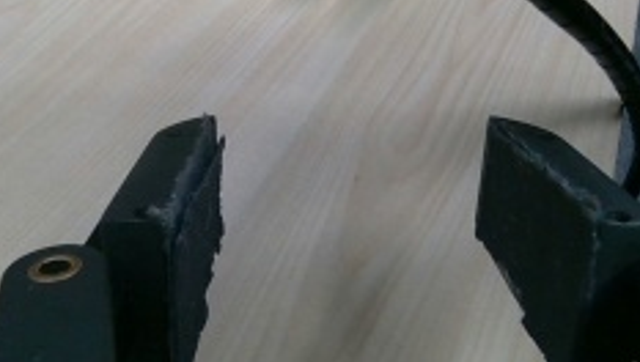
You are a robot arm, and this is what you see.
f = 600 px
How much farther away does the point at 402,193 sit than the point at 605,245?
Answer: It's 12.6 cm deeper.
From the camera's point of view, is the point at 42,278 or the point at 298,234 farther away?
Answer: That would be the point at 298,234.
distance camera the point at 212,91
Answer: About 21.7 cm.
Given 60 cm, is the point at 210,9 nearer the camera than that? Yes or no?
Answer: yes
